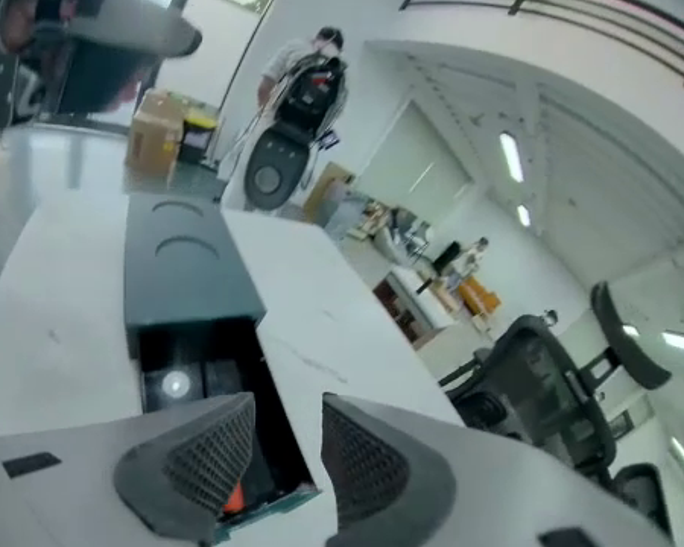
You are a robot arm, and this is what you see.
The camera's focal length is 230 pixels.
Query: What's the camera depth reading for pixel 394,190? Measure in feet.
Result: 15.1
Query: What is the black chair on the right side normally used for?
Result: It is normally used for sitting on, such as at a desk.
Query: Let me know the depth of the container at 196,350. Measure in feet.
Result: 0.7
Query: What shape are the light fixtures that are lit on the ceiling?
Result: Long and narrow
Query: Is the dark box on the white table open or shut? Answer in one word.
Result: Open
Query: How far are the container at 196,350 and pixel 379,85 from each other? Measure in feet.
Result: 12.6
